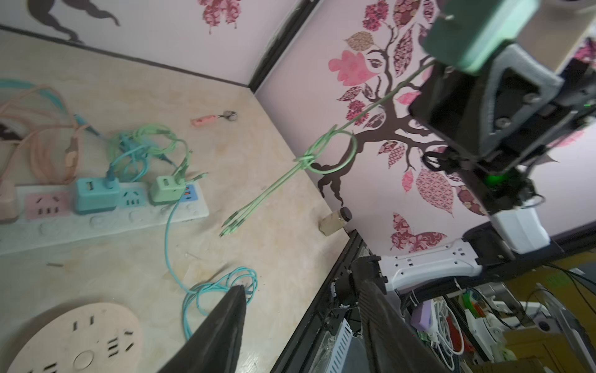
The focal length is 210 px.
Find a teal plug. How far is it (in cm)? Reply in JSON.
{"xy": [95, 193], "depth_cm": 25.7}
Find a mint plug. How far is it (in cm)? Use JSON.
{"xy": [166, 193], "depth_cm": 33.0}
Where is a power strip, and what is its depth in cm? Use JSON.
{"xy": [97, 223], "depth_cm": 27.9}
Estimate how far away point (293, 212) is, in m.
0.644
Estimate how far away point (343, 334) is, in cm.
50.1
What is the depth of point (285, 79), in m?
0.899
